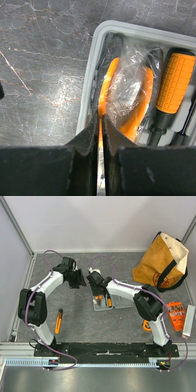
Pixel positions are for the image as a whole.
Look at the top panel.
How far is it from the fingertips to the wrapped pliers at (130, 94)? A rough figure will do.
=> 3 centimetres
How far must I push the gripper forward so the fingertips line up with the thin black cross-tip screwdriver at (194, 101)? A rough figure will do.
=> 1 centimetre
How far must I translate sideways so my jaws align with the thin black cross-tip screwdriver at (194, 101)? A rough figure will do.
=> 9 centimetres to the right
